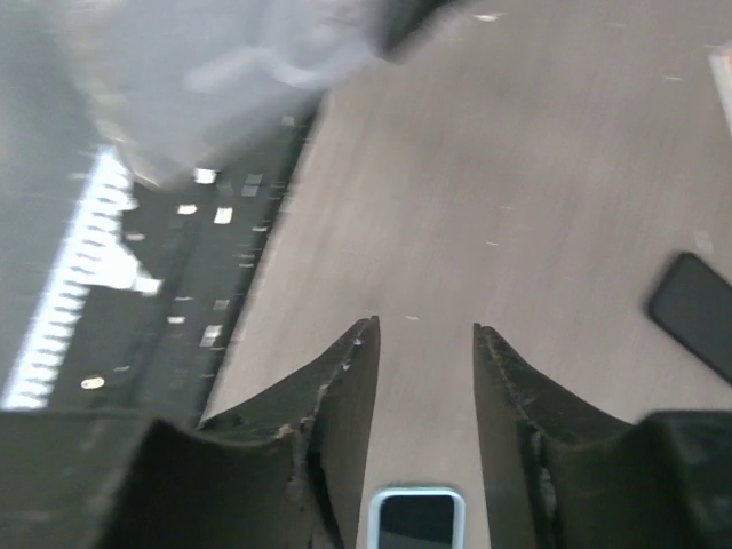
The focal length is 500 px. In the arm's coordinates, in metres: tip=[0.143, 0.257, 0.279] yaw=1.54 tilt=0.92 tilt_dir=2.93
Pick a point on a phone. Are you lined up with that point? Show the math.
Phone: at (415, 519)
Where the gripper would land, going straight down: (358, 300)
Gap right in the picture ≈ 0.048 m
Gap up in the picture ≈ -0.185 m
Picture right, in the arm's axes = (cos(yaw), sin(yaw)) = (cos(1.54), sin(1.54)) = (0.031, 1.000)
Picture up, in the arm's axes = (-sin(yaw), cos(yaw)) = (-1.000, 0.031)
Move = gap right × picture right + gap up × picture up = 0.048 × (0.031, 1.000) + (-0.185) × (-1.000, 0.031) = (0.186, 0.042) m
Target = tip + move = (0.143, 0.257) + (0.186, 0.042) = (0.329, 0.299) m
Distance to move = √(0.186² + 0.042²) = 0.191 m
Lined up (within 0.02 m)? 0.191 ≥ 0.02, so no
